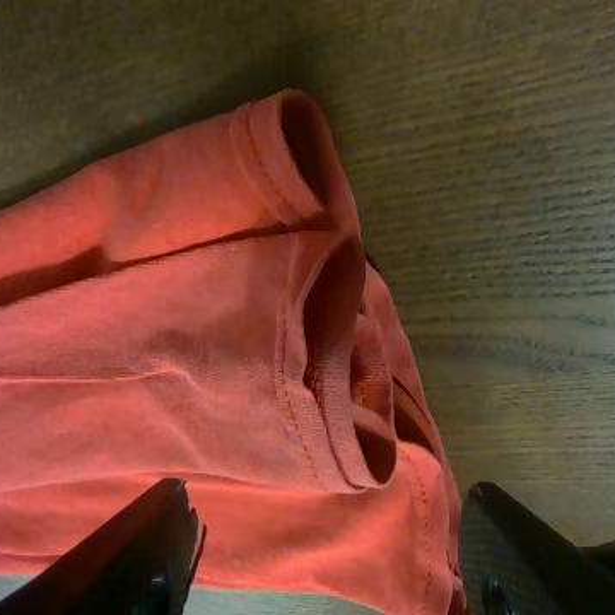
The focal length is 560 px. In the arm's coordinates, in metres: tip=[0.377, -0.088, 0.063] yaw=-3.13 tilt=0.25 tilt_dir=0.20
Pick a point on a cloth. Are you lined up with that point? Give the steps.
Cloth: pixel (142, 333)
Spot straight below the gripper: (372, 366)
Gap right in the picture ≈ -0.070 m
Gap up in the picture ≈ -0.007 m (measured parallel to the ground, though from here the point appears above the landing spot)
Picture right, in the arm's axes = (cos(yaw), sin(yaw)) = (cos(-3.13), sin(-3.13)) = (-1.000, -0.012)
Picture up, in the arm's axes = (-sin(yaw), cos(yaw)) = (0.012, -1.000)
Move = gap right · picture right + gap up · picture up = -0.070 · (-1.000, -0.012) + (-0.007) · (0.012, -1.000) = (0.070, 0.008) m
Goal = tip + move = (0.377, -0.088) + (0.070, 0.008) = (0.447, -0.080) m
Length of the move = √(0.070² + 0.008²) = 0.070 m
Lined up (within 0.02 m)? 0.070 ≥ 0.02, so no
